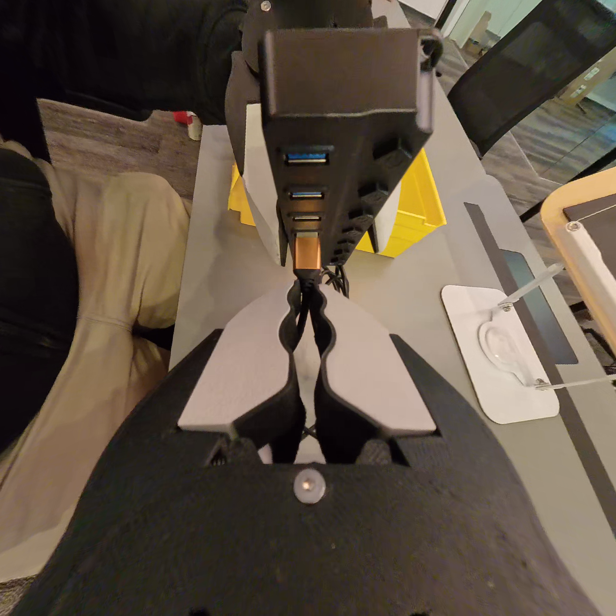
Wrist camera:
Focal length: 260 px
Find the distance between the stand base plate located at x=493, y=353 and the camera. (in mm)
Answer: I'd say 414 mm.
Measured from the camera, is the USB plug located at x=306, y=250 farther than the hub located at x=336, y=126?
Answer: yep
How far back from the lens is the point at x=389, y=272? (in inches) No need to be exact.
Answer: Around 17 in.
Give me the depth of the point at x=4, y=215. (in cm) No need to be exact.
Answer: I'd say 19 cm.
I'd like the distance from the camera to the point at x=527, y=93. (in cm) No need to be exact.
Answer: 92 cm, roughly.
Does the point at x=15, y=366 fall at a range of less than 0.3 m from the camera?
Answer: yep
